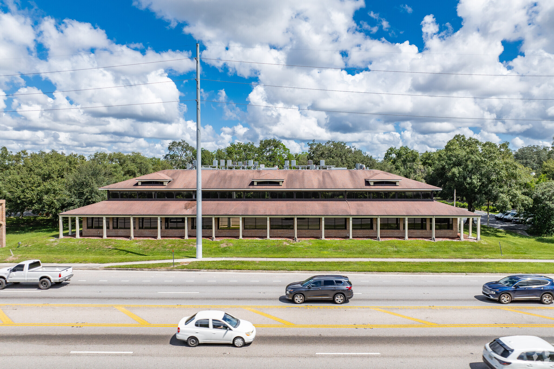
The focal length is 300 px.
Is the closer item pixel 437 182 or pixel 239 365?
pixel 239 365

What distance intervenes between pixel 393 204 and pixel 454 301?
23.1 m

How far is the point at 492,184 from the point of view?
1827 inches

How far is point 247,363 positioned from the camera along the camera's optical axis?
11.5 meters

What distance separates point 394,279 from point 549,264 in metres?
17.1

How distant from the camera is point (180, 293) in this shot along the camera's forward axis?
19.6 m

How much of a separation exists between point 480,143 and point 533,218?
60.6ft

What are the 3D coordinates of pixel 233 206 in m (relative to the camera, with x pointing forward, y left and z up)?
(40.22, 5.77, -2.88)

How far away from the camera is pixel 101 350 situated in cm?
1237

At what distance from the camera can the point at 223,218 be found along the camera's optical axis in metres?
40.2

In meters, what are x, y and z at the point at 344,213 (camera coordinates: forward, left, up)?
(38.16, -8.54, -3.72)

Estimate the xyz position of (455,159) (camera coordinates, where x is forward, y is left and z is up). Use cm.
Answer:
(5150, -3044, 433)

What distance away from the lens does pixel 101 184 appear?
50000mm

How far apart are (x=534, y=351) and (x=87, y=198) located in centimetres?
5367

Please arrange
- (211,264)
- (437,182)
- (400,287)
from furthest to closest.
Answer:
(437,182) → (211,264) → (400,287)

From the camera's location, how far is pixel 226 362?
11531mm

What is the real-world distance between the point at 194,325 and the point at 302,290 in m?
7.06

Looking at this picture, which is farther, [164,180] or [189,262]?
[164,180]

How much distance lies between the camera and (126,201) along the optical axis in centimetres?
4231

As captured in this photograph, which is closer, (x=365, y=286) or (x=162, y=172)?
(x=365, y=286)

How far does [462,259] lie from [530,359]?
2236 centimetres

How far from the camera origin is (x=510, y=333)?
14078mm

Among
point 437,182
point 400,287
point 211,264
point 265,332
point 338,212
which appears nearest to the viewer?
point 265,332
